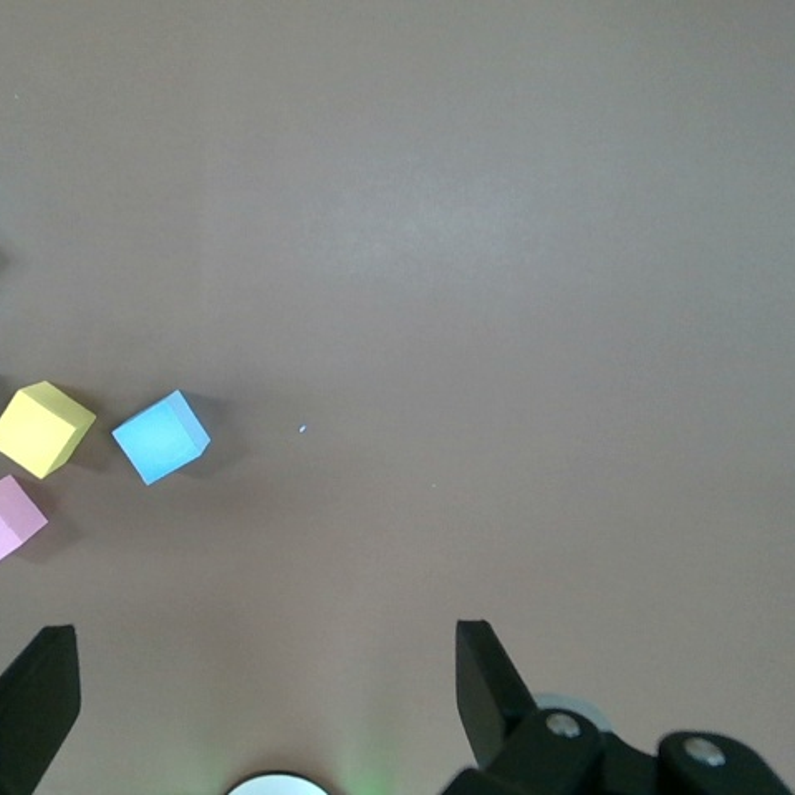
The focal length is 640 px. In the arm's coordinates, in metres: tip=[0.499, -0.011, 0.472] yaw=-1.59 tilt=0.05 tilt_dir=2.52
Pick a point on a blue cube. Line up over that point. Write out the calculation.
Blue cube: at (164, 438)
Where the gripper would land: (309, 383)
Offset right in the image ≈ -0.131 m
Offset up in the image ≈ -0.042 m
Image right, in the arm's axes = (cos(yaw), sin(yaw)) = (cos(-1.59), sin(-1.59)) = (-0.019, -1.000)
Image up, in the arm's axes = (-sin(yaw), cos(yaw)) = (1.000, -0.019)
Move = offset right · image right + offset up · image up = -0.131 · (-0.019, -1.000) + (-0.042) · (1.000, -0.019) = (-0.040, 0.132) m
Target = tip + move = (0.499, -0.011) + (-0.040, 0.132) = (0.459, 0.121) m
Length of the move = √((-0.040)² + 0.132²) = 0.138 m
Lined up already (within 0.02 m)? 0.138 ≥ 0.02, so no
